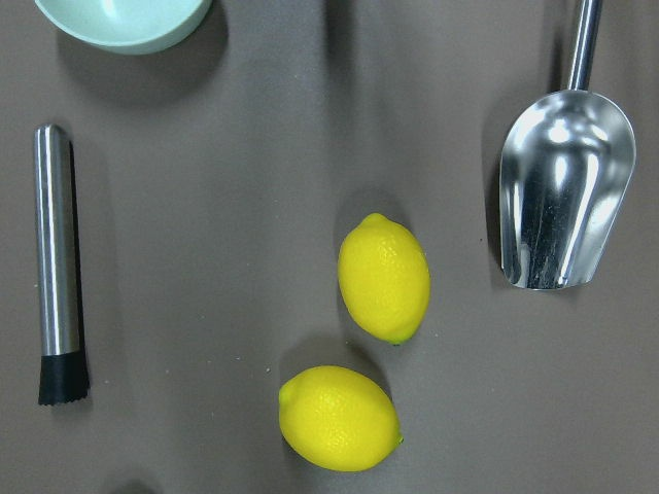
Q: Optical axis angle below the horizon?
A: Approx. 87 degrees.
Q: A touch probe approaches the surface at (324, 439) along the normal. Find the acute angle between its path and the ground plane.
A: Approx. 78 degrees.
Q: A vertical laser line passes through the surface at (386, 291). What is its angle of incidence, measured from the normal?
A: Approx. 11 degrees.
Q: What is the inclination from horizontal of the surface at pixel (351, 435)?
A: Approx. 9 degrees.
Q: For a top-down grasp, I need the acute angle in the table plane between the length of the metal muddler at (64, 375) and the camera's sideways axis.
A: Approx. 86 degrees.
